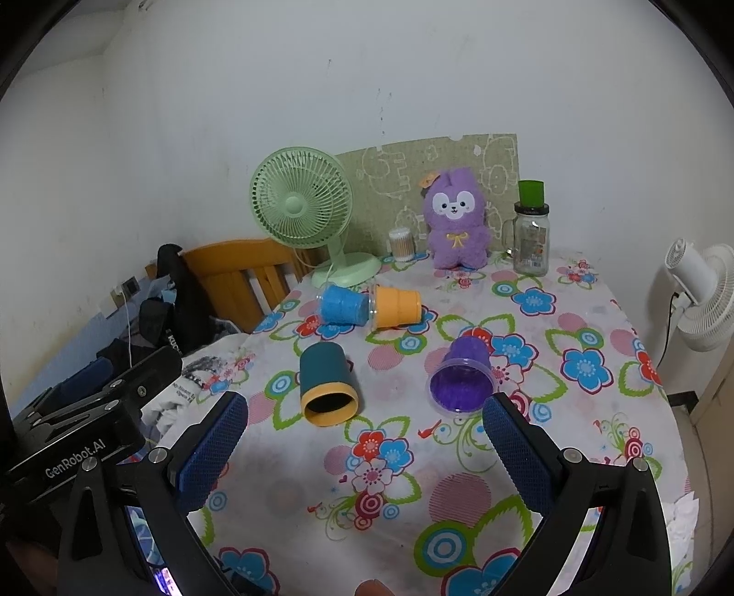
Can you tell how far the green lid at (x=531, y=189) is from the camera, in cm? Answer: 41.3 cm
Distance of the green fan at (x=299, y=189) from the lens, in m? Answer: 0.481 m
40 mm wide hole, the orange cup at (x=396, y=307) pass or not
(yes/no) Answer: no
